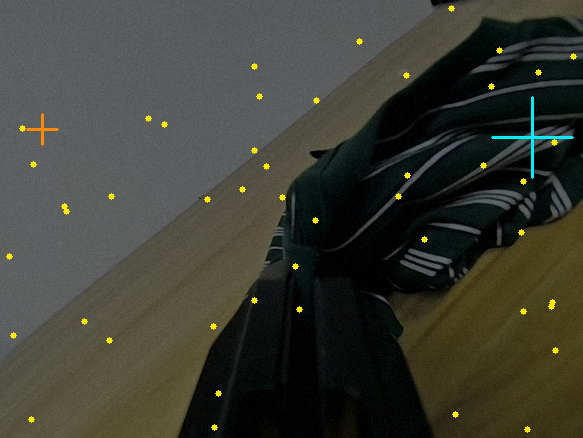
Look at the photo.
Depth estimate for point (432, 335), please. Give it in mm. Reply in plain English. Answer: Point (432, 335) sits about 135 millimeters away.
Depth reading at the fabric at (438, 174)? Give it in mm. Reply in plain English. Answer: It's about 110 millimeters away.
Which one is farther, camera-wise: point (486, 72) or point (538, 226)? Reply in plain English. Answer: Point (538, 226) is more distant.
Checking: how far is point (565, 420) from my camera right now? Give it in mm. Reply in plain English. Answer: Approximately 92 millimeters.
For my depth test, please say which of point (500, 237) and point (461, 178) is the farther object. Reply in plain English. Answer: The farther one is point (500, 237).
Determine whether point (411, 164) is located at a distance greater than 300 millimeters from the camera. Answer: No
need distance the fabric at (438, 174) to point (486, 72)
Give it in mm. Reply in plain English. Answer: Best guess: 46 millimeters.
